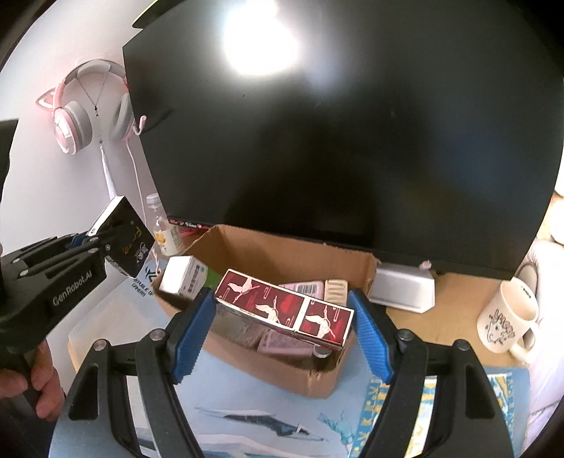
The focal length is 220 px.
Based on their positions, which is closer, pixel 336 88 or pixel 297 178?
pixel 336 88

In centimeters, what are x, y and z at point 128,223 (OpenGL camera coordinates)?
(-13.2, 1.0, -15.5)

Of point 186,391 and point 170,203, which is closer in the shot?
point 186,391

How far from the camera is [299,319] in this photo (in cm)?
10.0

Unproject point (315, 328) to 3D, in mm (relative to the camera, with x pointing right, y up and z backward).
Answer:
(16, -45, -97)

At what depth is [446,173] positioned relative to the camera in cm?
16.3

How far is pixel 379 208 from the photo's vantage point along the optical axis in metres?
0.22

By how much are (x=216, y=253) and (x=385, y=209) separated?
25.2cm

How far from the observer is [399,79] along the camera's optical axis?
13.2cm

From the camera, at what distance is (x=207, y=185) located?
29.5cm

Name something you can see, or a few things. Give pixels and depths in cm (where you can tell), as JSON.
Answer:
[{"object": "white mug", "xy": [508, 317]}, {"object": "open brown cardboard box", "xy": [292, 373], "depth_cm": 14.6}, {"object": "dark monitor", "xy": [335, 140], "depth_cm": 19.5}, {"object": "pale blue desk mat", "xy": [254, 419], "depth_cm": 17.6}]

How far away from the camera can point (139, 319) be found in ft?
0.97

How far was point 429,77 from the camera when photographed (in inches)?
4.64

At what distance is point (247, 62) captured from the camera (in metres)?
0.17

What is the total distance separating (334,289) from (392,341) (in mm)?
202

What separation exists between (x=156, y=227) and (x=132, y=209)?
271 mm

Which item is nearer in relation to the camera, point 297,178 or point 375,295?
point 297,178

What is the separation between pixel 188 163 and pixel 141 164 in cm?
17.0
